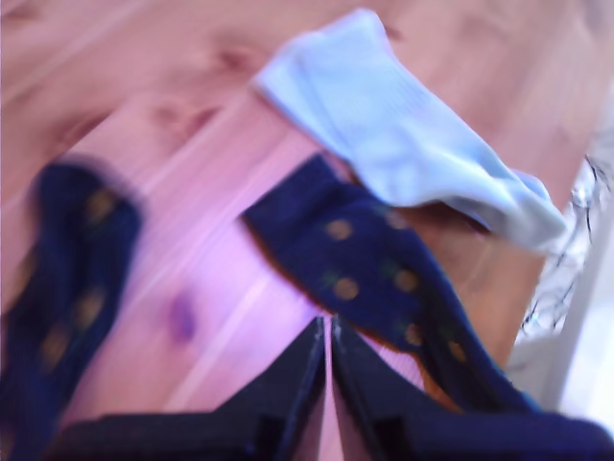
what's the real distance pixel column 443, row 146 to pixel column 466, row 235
They're about 0.08 m apart.
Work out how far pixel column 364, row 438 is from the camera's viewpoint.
It's 0.08 m away.
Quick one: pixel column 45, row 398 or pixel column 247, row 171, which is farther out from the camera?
The more distant is pixel column 247, row 171.
